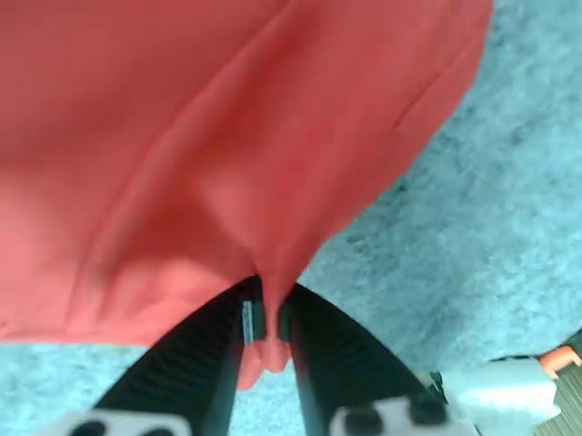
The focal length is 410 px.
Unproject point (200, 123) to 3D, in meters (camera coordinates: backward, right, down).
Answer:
(-0.100, -0.022, -0.023)

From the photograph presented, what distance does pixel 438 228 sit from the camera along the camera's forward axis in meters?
0.14

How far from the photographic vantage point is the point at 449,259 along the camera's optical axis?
0.498ft

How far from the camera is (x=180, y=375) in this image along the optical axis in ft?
0.29

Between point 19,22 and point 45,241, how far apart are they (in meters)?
0.05

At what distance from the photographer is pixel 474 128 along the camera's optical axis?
4.65 inches

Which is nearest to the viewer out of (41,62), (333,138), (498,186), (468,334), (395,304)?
(41,62)

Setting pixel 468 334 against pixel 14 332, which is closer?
pixel 14 332

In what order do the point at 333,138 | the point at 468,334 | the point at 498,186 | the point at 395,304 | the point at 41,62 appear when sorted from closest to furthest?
the point at 41,62 → the point at 333,138 → the point at 498,186 → the point at 395,304 → the point at 468,334

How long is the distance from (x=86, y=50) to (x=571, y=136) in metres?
0.14

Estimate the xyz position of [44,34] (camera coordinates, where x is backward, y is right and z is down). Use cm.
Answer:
(-8.2, -4.9, -3.7)

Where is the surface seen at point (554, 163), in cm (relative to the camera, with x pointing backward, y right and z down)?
(-13.2, 8.5, -1.8)

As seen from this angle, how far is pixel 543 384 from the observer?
0.20 m

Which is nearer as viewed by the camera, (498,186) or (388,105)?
(388,105)

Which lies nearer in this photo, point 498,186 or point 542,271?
point 498,186

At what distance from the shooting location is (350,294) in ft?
0.50

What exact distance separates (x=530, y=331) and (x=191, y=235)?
165 mm

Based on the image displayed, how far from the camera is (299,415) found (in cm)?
19.6

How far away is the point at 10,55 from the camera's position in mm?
83

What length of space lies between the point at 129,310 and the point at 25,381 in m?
0.06

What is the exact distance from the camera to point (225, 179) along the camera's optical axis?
0.360 feet

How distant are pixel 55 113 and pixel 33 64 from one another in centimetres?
1.1

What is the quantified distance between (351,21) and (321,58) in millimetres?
10
